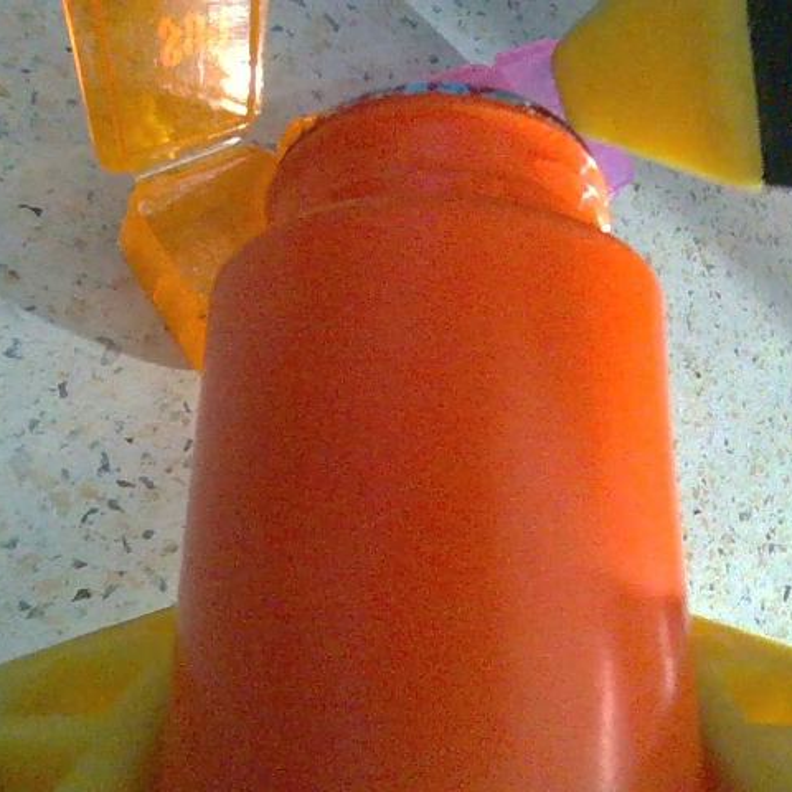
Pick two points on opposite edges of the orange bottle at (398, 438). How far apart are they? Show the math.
Real size: about 4.9 cm
Endpoints: (197, 438), (672, 438)
Size in the image = 672 - 197 = 475 px
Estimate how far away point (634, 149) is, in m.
0.101
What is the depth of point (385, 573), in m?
0.052
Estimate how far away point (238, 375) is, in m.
0.061
